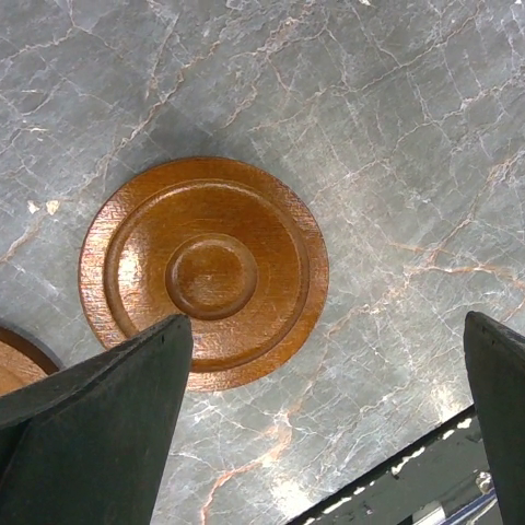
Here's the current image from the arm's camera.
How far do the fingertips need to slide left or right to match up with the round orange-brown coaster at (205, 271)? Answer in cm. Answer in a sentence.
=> The lateral move that lines the hand up with the round orange-brown coaster at (205, 271) is 5.5 cm to the left.
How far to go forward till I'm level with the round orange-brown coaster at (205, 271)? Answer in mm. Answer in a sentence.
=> The round orange-brown coaster at (205, 271) lies ahead of the gripper tips, along the gripper axis, by 54 mm.
